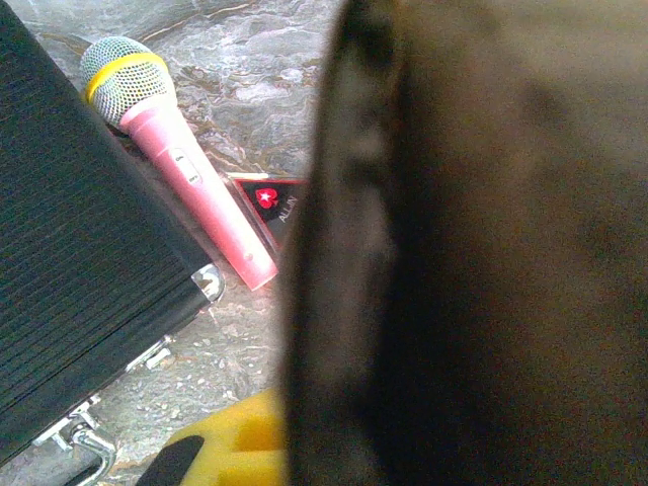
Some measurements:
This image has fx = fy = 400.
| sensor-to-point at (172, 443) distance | 0.06 metres |
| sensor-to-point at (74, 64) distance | 0.27 metres |
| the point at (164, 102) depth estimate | 0.24 metres |
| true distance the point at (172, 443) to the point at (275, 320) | 0.20 metres |
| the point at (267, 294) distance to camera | 0.27 metres |
